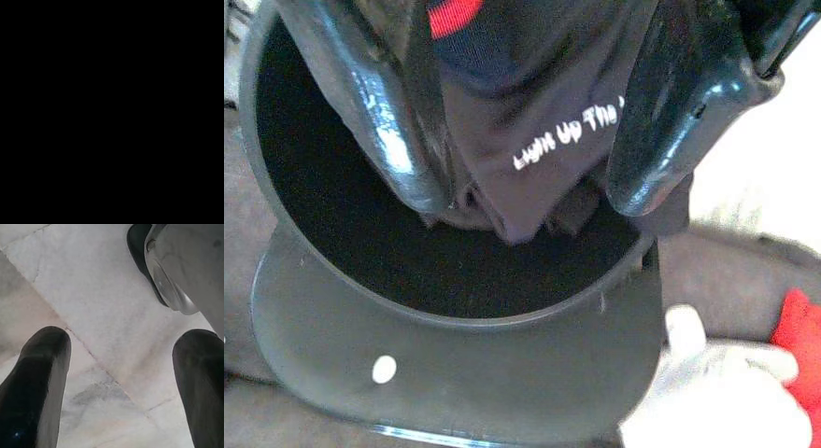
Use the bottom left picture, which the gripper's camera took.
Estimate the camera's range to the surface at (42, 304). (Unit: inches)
approximately 23.2 in

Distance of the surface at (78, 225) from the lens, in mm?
approximately 541 mm

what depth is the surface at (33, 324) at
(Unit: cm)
approximately 60.2 cm

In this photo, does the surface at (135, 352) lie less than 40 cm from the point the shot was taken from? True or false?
false

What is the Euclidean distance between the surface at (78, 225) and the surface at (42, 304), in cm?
approximately 18.3 cm

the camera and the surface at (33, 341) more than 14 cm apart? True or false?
false

